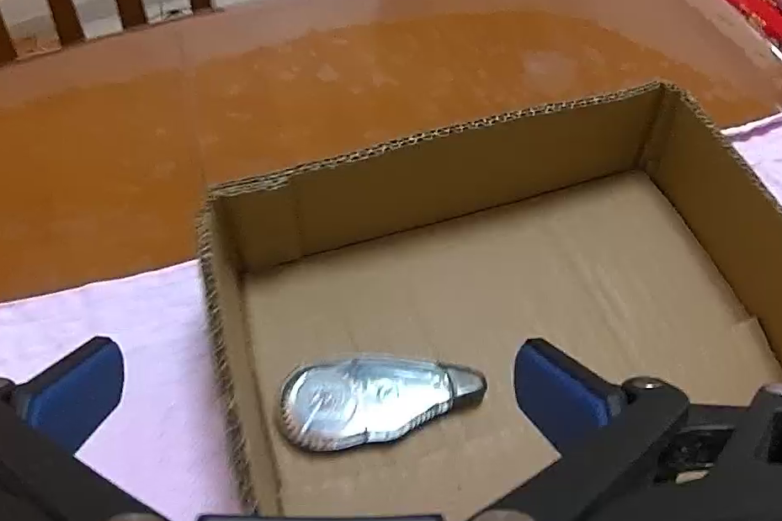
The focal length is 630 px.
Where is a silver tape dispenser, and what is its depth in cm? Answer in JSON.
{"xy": [380, 400], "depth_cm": 24.8}
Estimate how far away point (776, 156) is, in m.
0.34
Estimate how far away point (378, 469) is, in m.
0.24
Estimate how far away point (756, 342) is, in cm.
24.7
